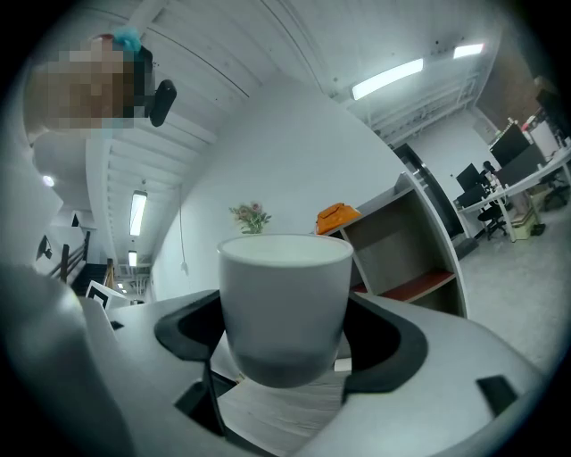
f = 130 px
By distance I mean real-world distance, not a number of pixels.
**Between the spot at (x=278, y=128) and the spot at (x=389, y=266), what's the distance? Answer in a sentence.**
I'd say 0.977 metres.

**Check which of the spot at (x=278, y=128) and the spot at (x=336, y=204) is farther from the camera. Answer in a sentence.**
The spot at (x=278, y=128), it's more distant.

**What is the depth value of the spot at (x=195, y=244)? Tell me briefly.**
About 1.197 metres.

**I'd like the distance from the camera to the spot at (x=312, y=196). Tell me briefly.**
0.606 metres or so.

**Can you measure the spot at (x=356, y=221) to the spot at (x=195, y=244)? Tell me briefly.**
Estimated: 1.390 metres.

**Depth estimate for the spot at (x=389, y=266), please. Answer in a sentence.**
The spot at (x=389, y=266) sits about 0.407 metres away.

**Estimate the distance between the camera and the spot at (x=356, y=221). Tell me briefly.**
Close to 0.390 metres.

